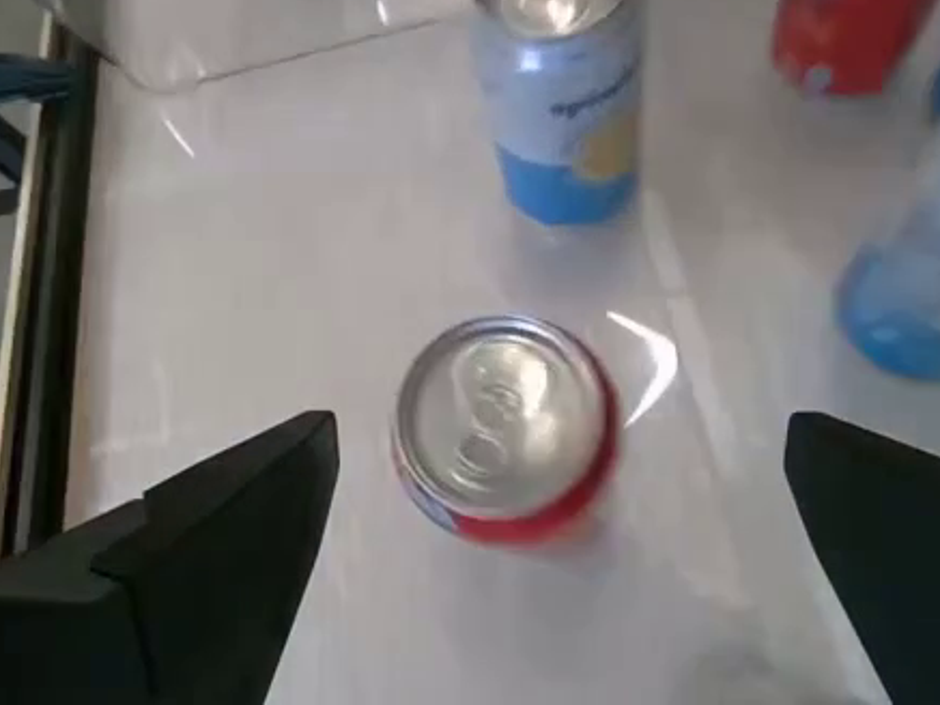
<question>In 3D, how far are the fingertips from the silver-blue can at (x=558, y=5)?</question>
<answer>about 17.5 cm</answer>
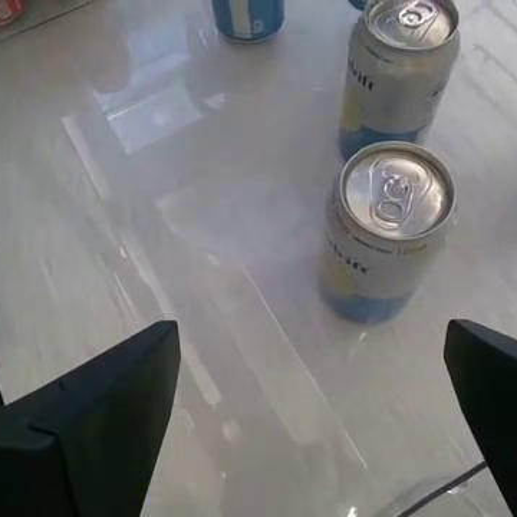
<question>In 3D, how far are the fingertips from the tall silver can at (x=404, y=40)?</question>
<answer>about 21.8 cm</answer>
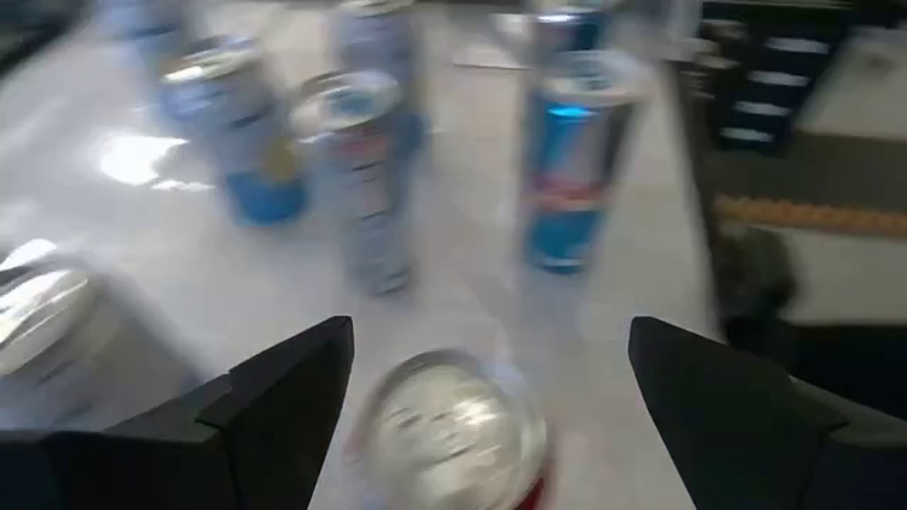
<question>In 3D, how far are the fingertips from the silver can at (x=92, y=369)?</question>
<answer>about 16.4 cm</answer>
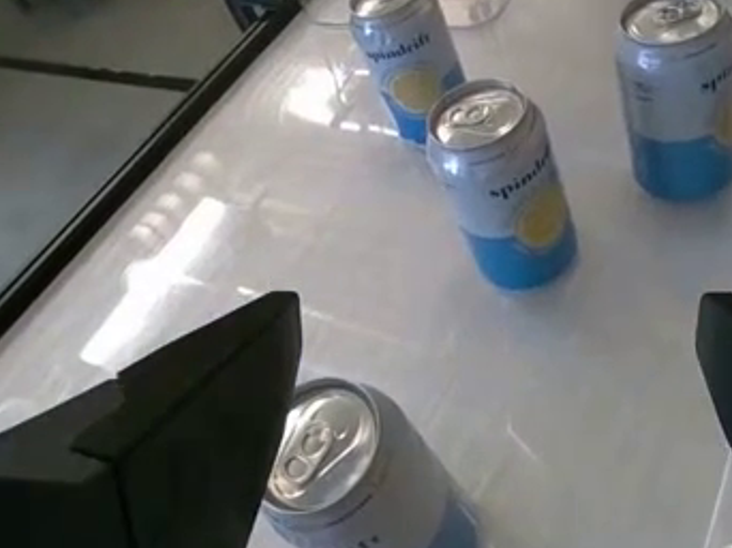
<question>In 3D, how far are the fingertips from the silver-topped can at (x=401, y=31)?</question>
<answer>about 39.2 cm</answer>
